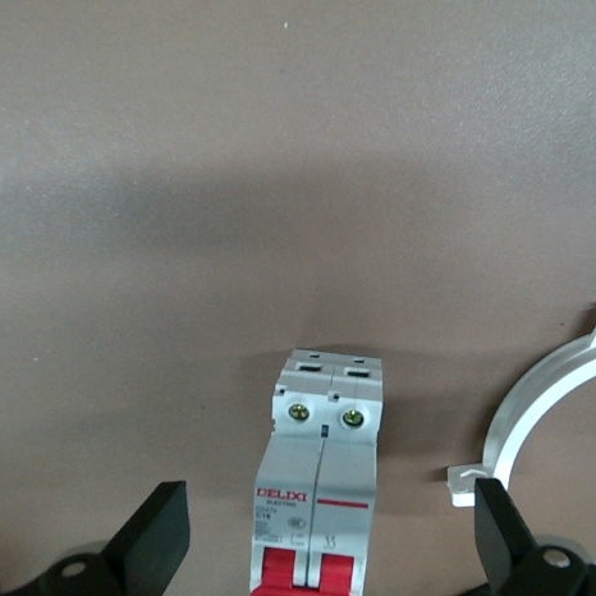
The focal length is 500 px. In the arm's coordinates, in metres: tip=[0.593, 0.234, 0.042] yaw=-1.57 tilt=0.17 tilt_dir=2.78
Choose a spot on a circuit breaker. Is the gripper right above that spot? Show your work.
Circuit breaker: pixel (321, 499)
Going straight down, the gripper lands at: (331, 489)
Offset right in the picture ≈ -0.001 m
Offset up in the picture ≈ 0.007 m (measured in the arm's xy plane; from this camera angle, the point appears below the landing spot)
Picture right, in the arm's axes = (cos(yaw), sin(yaw)) = (cos(-1.57), sin(-1.57)) = (0.001, -1.000)
Picture up, in the arm's axes = (-sin(yaw), cos(yaw)) = (1.000, 0.001)
Move = offset right × picture right + offset up × picture up = -0.001 × (0.001, -1.000) + 0.007 × (1.000, 0.001) = (0.007, 0.001) m
New position = tip + move = (0.593, 0.234) + (0.007, 0.001) = (0.600, 0.235) m
Length of the move = √(0.007² + 0.001²) = 0.007 m
Lined up (within 0.02 m)? 0.007 < 0.02, so yes
